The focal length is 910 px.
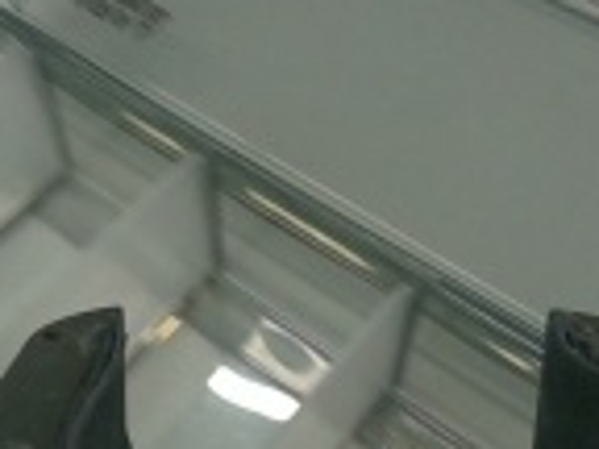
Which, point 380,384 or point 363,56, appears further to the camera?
point 363,56

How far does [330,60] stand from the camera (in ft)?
0.794

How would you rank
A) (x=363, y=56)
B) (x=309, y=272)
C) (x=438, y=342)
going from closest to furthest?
(x=438, y=342) → (x=309, y=272) → (x=363, y=56)

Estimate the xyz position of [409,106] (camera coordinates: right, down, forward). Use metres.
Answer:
(0.027, -0.029, 0.233)

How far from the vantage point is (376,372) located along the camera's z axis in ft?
0.556

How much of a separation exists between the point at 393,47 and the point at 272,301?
83mm

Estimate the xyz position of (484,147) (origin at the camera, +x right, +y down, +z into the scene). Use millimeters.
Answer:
(45, -18, 225)

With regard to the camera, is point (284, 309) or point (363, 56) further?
point (363, 56)

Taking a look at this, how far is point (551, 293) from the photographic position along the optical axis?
0.651ft

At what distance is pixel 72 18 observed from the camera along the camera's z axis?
9.38 inches

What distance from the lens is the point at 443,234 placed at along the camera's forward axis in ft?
0.681

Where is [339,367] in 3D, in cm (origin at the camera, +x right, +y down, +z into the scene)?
(0.6, 2.4, 15.0)

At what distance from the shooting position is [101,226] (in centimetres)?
21.6

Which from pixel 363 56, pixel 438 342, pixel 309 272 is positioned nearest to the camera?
pixel 438 342

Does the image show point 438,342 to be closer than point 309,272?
Yes

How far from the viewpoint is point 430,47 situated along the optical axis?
0.247m

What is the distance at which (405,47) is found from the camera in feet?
0.808

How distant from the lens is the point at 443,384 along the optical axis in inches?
7.33

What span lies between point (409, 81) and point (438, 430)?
0.312 ft

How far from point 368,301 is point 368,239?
2.9cm

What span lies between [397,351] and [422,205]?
0.160ft

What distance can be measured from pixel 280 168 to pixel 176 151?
0.032 metres

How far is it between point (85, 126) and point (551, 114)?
114 mm
